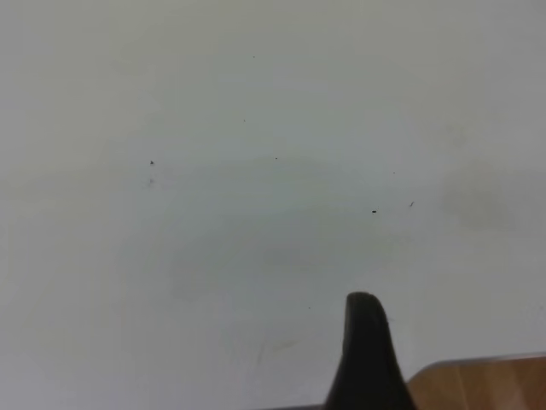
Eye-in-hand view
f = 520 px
Query: Distance of the spot at (334, 147) from the lens?
Result: about 50.0 cm
Query: What's the depth of the spot at (439, 53) in this frame?
Result: about 55.3 cm
Query: Give me the range from the camera to the spot at (192, 264).
Result: about 44.5 cm
Query: what depth is the spot at (99, 187) at
Result: about 48.0 cm
